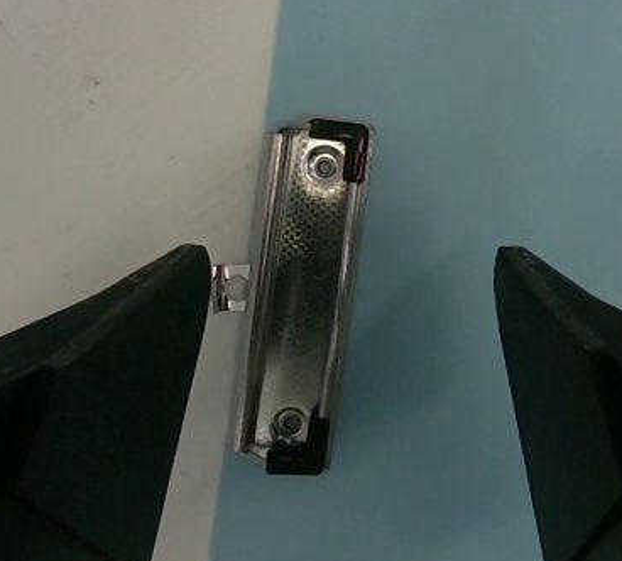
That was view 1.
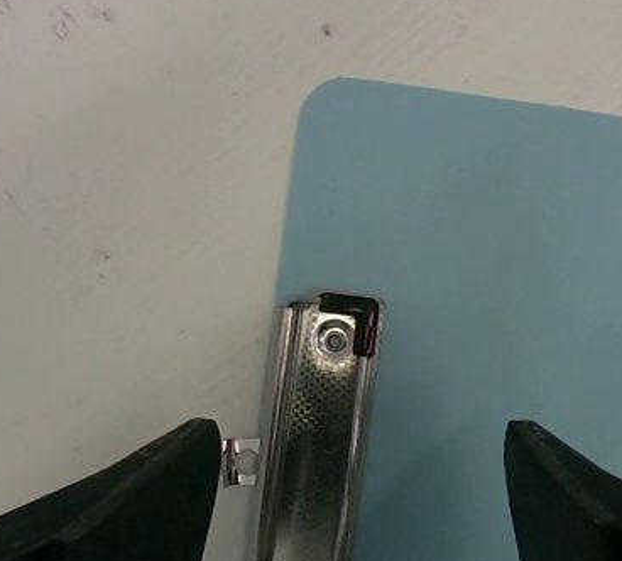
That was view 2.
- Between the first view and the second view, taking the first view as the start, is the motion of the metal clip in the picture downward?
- Yes
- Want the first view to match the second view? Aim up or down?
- Up
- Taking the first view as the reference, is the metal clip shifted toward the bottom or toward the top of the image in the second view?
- Toward the bottom
